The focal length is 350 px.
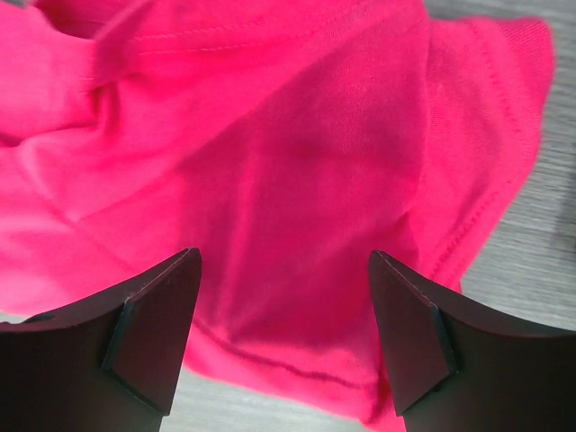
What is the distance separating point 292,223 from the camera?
6.00 inches

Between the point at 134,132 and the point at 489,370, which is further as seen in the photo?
the point at 134,132

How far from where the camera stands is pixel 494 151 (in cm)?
14.4

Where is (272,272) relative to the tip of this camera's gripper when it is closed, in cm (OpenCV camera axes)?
(-0.5, 0.7, 0.4)

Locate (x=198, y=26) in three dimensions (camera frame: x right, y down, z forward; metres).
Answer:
(-0.033, -0.069, 0.127)

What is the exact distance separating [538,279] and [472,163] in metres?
0.08

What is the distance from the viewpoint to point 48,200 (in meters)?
0.15

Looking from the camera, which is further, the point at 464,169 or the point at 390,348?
the point at 464,169

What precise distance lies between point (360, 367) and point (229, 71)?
5.17 inches

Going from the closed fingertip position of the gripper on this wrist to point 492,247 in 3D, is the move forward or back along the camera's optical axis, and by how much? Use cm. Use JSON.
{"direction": "forward", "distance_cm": 2.5}

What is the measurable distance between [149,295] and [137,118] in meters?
0.08

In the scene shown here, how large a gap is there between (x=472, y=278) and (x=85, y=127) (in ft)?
0.63

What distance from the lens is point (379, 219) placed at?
0.15 meters

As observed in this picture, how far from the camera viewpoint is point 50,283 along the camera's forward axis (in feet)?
0.51

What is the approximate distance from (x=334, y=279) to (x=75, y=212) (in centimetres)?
11.5

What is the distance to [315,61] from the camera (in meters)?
0.13

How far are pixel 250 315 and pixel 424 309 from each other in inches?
3.23

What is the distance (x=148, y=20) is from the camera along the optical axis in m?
0.12

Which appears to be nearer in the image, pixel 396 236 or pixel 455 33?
pixel 455 33

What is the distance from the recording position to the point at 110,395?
0.253 ft

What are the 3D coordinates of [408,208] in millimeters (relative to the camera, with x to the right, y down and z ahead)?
(51, -3, 153)

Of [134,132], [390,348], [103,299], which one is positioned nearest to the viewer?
[103,299]

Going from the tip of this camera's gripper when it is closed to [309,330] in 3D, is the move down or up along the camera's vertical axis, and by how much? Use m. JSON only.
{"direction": "down", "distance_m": 0.031}

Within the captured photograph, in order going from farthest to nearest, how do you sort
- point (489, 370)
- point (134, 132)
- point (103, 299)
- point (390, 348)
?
point (134, 132) → point (390, 348) → point (103, 299) → point (489, 370)

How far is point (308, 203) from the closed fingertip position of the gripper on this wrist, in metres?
0.03

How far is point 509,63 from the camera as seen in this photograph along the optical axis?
0.13 metres

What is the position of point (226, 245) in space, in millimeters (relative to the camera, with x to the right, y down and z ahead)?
(-27, 13, 154)
